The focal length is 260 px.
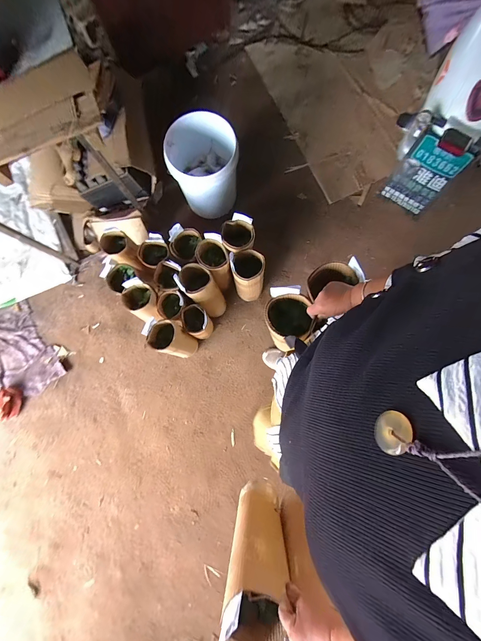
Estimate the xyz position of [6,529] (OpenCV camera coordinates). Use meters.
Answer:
(-1.094, 0.980, 1.238)

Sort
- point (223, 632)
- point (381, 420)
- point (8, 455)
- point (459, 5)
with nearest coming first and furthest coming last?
point (381, 420) < point (223, 632) < point (459, 5) < point (8, 455)

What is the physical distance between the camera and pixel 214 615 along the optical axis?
3.924ft

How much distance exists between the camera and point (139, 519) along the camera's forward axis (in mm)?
1283

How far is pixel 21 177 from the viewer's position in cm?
137.2

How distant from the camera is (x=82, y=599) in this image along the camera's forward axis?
48.23 inches

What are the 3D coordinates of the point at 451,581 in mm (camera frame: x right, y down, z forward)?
(105, 131, 133)

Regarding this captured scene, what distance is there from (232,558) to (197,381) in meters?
0.857

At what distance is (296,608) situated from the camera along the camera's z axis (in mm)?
450

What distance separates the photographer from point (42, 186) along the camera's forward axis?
1.333 m

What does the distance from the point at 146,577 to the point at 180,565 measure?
0.570 feet

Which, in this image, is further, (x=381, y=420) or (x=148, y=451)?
(x=148, y=451)

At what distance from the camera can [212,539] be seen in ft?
4.096

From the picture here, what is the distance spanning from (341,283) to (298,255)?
3.077ft

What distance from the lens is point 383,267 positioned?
144.1 cm

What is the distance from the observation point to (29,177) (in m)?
1.364

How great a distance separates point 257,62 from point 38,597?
2907 millimetres

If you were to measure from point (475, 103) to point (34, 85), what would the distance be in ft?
4.135

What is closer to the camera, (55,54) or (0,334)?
(55,54)

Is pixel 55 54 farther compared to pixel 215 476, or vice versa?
pixel 215 476

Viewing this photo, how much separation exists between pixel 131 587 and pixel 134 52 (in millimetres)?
2429

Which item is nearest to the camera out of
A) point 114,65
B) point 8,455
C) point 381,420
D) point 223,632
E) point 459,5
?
point 381,420

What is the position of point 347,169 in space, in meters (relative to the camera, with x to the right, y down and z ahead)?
(0.576, -0.819, 1.430)
